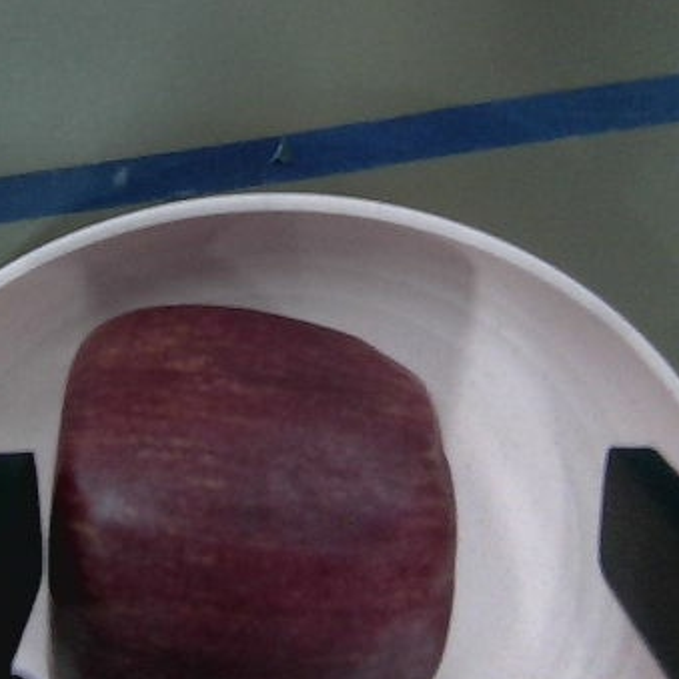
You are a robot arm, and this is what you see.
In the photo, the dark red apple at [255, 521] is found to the left of the gripper.
